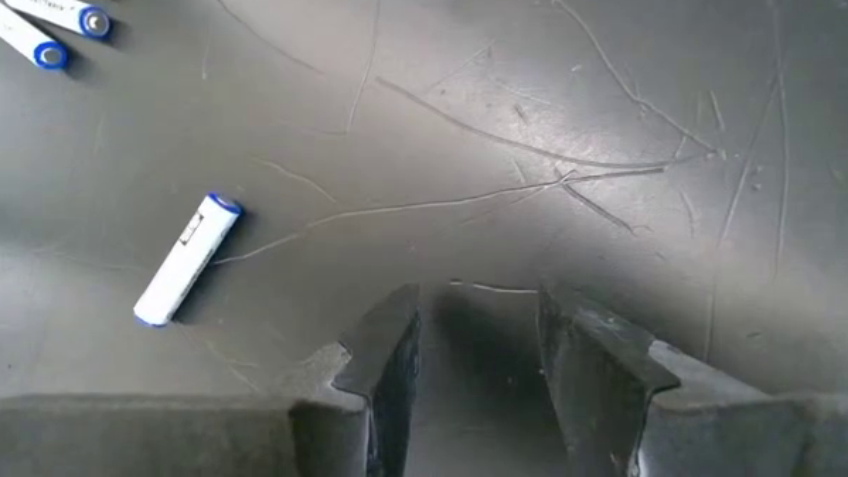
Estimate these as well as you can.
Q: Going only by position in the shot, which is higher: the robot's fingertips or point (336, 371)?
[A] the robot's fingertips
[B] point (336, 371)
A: [A] the robot's fingertips
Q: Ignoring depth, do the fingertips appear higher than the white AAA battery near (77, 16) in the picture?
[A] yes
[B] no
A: [B] no
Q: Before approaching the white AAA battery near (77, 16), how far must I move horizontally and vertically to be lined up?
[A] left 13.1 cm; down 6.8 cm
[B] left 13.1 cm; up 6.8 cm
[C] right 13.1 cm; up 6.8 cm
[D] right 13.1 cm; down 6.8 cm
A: [B] left 13.1 cm; up 6.8 cm
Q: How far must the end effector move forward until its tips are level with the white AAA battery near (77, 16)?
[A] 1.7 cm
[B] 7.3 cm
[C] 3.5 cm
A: [B] 7.3 cm
